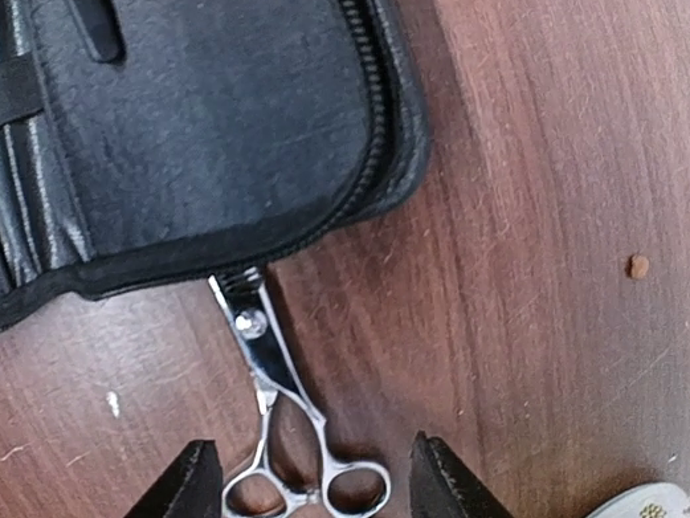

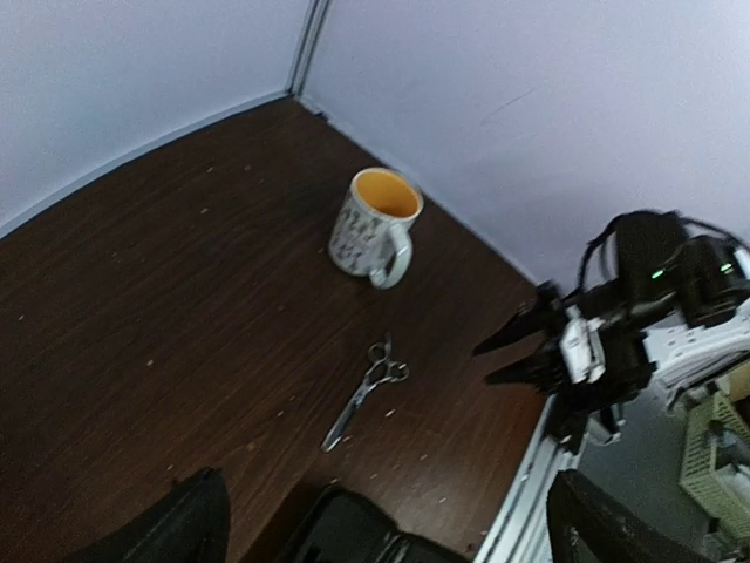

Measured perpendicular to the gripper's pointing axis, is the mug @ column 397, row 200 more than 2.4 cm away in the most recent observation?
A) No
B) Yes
A

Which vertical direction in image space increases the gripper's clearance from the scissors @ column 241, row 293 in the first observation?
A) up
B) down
B

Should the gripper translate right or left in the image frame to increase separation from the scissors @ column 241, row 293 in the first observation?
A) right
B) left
A

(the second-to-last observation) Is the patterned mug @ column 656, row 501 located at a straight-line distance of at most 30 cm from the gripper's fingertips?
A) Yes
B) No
A

